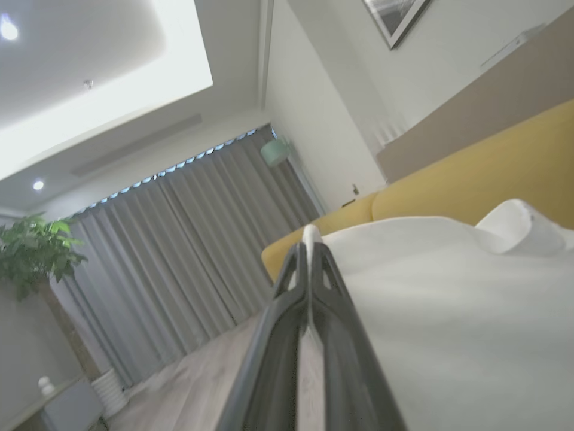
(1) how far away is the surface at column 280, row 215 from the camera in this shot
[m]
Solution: 3.531
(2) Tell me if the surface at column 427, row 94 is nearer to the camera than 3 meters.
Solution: Yep
